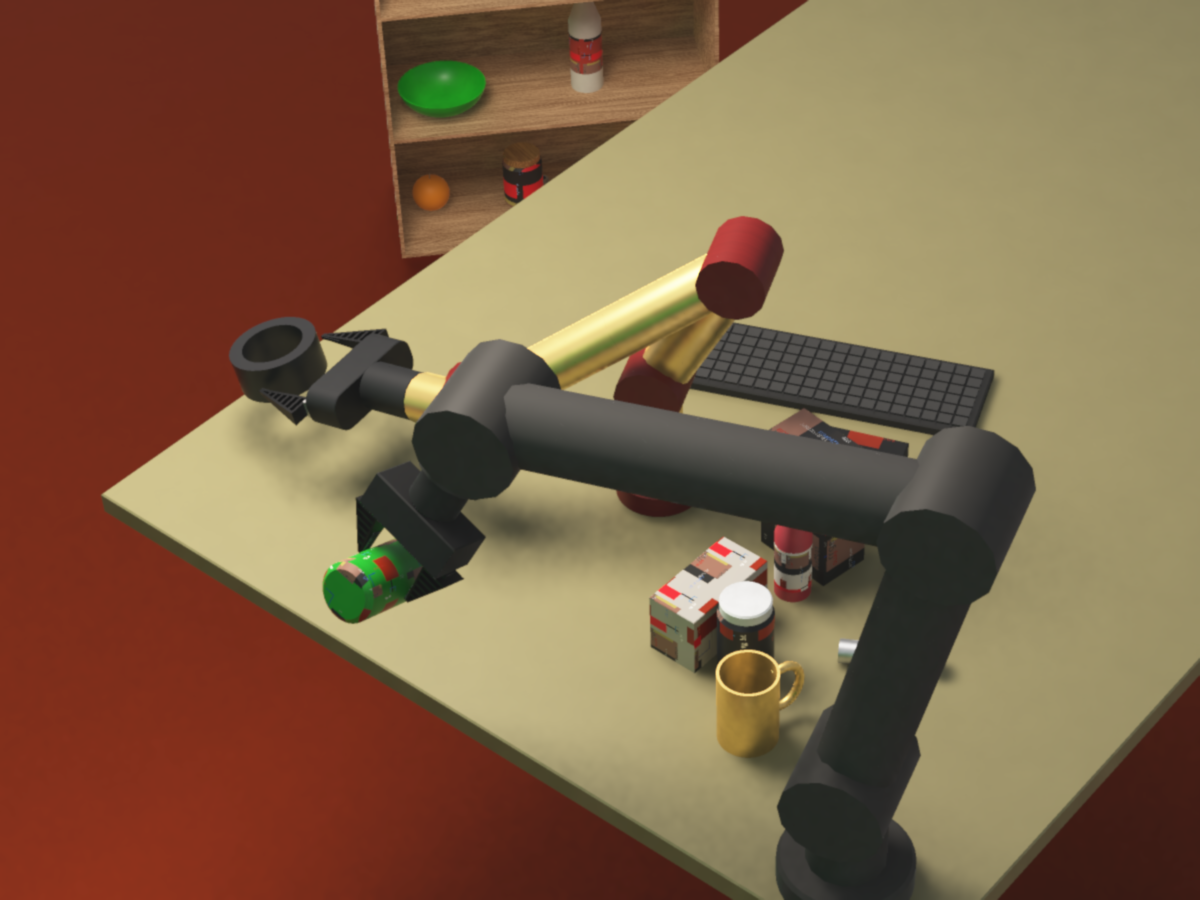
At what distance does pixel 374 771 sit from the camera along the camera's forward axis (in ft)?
12.498

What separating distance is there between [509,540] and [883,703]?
2.437 ft

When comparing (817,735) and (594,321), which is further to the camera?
(594,321)

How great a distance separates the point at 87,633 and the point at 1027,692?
1.828m

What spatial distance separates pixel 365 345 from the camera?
2.995 metres

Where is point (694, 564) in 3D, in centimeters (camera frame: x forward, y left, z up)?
(279.8, -10.4, -12.6)

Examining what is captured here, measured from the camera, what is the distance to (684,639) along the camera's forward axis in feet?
9.047

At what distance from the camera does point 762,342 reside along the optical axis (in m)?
3.187

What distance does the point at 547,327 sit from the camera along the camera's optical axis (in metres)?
3.252

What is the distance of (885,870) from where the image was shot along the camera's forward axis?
8.261ft

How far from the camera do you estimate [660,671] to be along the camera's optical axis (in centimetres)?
278.4

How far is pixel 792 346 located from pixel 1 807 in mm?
1437

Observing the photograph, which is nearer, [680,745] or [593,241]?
[680,745]

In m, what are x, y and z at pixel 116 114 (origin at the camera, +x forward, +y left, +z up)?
(5.192, 0.984, 0.683)

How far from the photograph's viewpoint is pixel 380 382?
9.606 ft

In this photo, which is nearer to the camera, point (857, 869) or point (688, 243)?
point (857, 869)

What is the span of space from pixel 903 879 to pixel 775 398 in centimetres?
77.8
